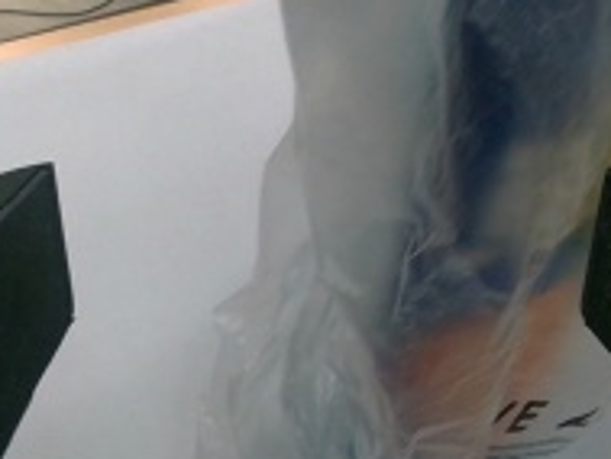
Compute the depth of the surface at 279,72 in camera coordinates. Round it.
Answer: It's roughly 50 centimetres from the lens.
Compute the depth of the surface at 92,441 in camera coordinates. Round it.
Answer: It's roughly 28 centimetres from the lens.
Compute the depth of the surface at 88,302 in camera coordinates. Round it.
Answer: It's roughly 33 centimetres from the lens.
Compute the depth of the surface at 150,305 in camera coordinates. Round it.
Answer: It's roughly 33 centimetres from the lens.
Compute the depth of the surface at 147,269 in camera coordinates. Round it.
Answer: It's roughly 35 centimetres from the lens.
Compute the depth of the surface at 596,315 in camera coordinates. Round it.
Answer: It's roughly 11 centimetres from the lens.
How far back from the lens is the surface at 176,37? Round it.
Answer: The depth is 53 centimetres.
Length of the straight line joining the surface at 596,315 and the surface at 176,37? Round it.
Answer: Around 47 centimetres, point to point.
